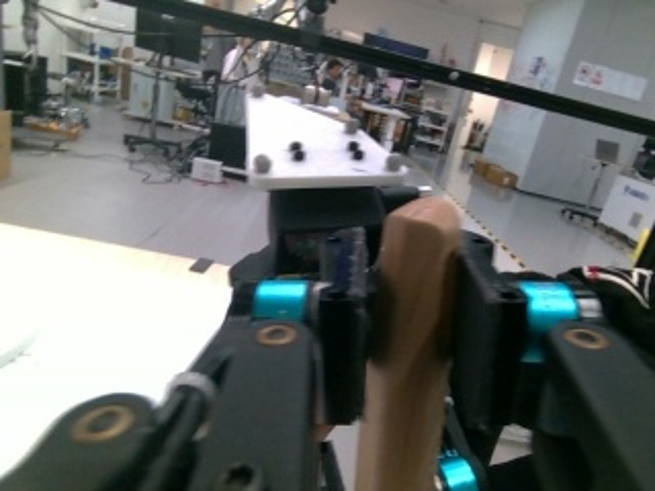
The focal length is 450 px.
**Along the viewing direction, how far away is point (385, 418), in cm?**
10.9cm

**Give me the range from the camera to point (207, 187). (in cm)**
316.1cm

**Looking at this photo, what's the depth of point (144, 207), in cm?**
253.9cm

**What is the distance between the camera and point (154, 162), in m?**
3.456m

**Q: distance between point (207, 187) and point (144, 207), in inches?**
26.7in

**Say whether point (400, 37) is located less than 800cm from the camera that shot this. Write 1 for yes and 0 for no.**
1

